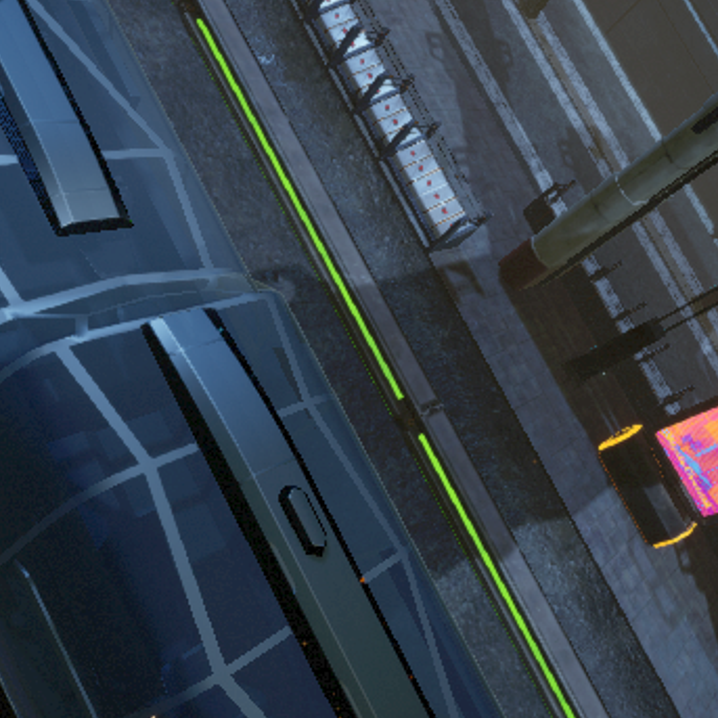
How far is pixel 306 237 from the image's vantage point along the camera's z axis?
14142 millimetres

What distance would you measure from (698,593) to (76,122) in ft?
49.5

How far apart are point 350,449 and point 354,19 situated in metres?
9.65

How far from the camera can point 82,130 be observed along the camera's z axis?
19.9 ft

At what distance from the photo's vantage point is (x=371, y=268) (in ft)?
48.3

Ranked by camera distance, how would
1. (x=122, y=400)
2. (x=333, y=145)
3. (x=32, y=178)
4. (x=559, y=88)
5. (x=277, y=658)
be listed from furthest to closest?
1. (x=559, y=88)
2. (x=333, y=145)
3. (x=122, y=400)
4. (x=277, y=658)
5. (x=32, y=178)

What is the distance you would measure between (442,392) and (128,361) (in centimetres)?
796

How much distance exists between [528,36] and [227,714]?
21719 mm

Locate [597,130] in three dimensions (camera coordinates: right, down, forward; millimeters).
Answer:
(7875, -7467, 21124)

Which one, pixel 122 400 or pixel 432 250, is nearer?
pixel 122 400

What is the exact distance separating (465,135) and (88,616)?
45.8 ft

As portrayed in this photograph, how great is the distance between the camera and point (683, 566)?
14.5m

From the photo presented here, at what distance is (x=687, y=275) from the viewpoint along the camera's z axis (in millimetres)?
20458

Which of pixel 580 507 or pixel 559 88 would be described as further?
pixel 559 88

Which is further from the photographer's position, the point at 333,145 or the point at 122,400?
the point at 333,145

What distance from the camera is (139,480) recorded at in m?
6.54

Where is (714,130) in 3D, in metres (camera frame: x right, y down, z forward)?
(6.26, -4.01, 11.01)

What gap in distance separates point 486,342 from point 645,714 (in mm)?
8411

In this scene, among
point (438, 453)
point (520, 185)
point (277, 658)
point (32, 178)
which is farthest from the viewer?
point (520, 185)

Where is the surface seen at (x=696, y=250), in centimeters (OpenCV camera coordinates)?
(1159, -374, 2151)

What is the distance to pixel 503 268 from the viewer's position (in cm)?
1520

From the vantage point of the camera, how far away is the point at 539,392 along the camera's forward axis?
569 inches

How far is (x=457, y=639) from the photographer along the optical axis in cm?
1216
